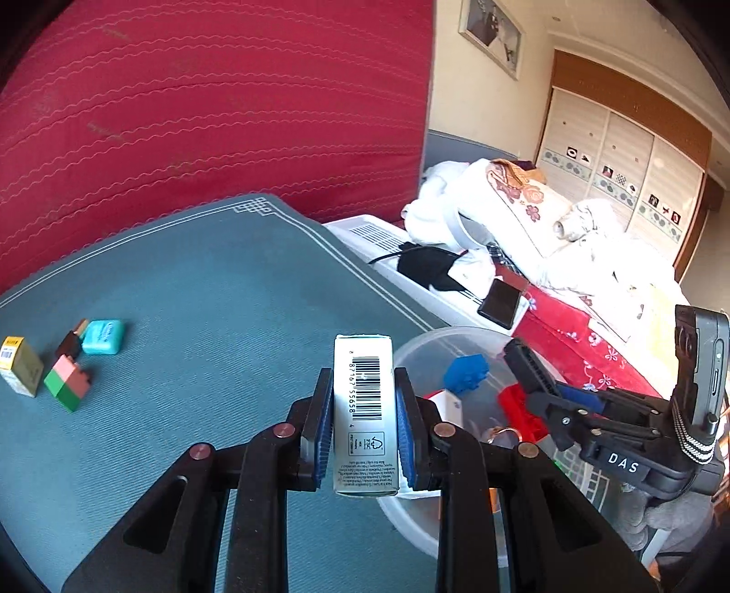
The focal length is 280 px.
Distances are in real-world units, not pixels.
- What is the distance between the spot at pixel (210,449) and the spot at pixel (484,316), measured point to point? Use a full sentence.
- The distance of the spot at pixel (210,449) from the spot at pixel (484,316) is about 52.3 cm.
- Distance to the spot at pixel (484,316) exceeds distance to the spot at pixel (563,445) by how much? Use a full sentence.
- The extra depth of the spot at pixel (484,316) over the spot at pixel (563,445) is 36.6 cm.
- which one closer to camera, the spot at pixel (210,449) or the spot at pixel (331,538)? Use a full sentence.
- Of the spot at pixel (210,449) and the spot at pixel (331,538), the one in front from the camera's view is the spot at pixel (210,449).
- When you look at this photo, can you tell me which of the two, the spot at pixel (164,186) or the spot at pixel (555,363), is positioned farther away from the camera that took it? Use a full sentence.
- Looking at the spot at pixel (164,186) and the spot at pixel (555,363), the one further back is the spot at pixel (555,363).
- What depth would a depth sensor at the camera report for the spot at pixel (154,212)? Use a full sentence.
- Measured from the camera, the spot at pixel (154,212) is 45.0 cm away.
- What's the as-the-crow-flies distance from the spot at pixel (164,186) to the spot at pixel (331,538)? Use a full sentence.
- In the real scene, the spot at pixel (164,186) and the spot at pixel (331,538) are separated by 63.3 cm, point to point.
